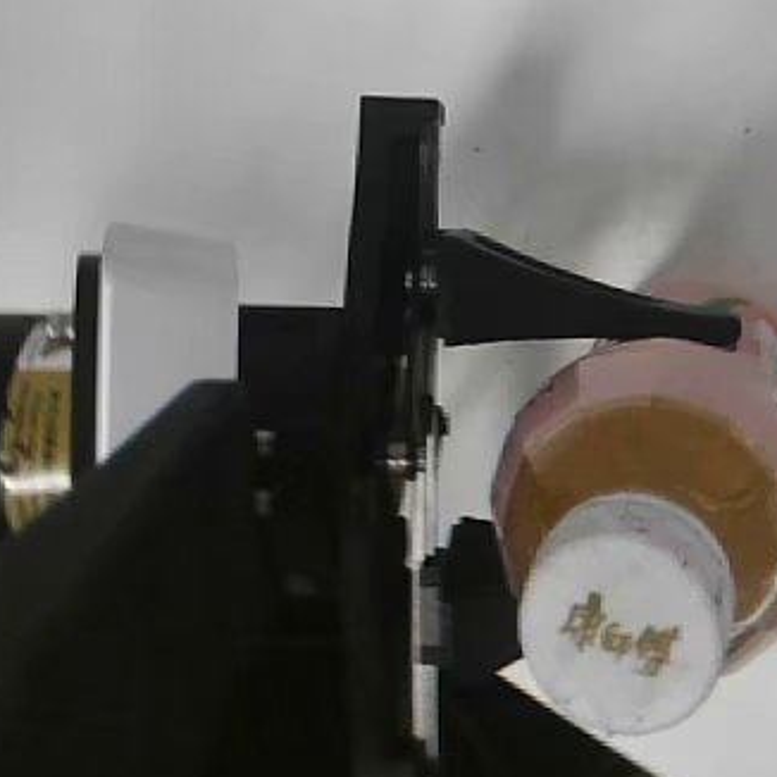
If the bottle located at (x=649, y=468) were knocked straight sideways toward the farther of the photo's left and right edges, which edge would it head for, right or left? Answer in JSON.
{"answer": "left"}
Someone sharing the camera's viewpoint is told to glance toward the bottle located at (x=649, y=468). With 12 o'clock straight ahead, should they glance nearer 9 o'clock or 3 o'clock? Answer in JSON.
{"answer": "3 o'clock"}
